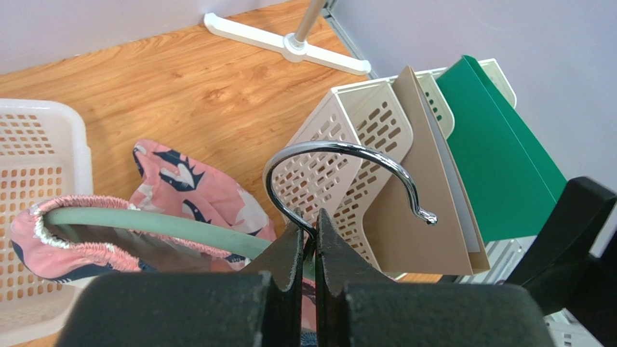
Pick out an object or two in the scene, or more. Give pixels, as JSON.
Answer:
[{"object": "mint-green hanger", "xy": [145, 225]}]

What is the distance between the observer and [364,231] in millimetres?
523

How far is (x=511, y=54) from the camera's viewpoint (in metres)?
0.581

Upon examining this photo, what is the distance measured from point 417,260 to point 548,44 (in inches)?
18.01

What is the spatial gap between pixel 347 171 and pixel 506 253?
612 millimetres

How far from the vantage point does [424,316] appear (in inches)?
1.22

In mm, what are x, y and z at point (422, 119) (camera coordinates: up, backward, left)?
(63, -343, -120)

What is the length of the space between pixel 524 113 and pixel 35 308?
82.9 cm

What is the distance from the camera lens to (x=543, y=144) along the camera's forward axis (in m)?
0.604

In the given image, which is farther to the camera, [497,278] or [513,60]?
[497,278]

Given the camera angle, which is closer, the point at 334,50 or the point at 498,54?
the point at 498,54

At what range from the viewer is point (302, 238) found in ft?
0.356

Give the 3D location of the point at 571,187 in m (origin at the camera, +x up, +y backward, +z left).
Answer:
(-0.006, -0.179, -0.149)

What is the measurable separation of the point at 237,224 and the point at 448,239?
312 millimetres

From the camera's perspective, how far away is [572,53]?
1.699 feet

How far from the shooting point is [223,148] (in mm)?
554

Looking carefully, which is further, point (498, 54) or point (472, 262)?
point (498, 54)

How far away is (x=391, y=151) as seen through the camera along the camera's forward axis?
400 mm
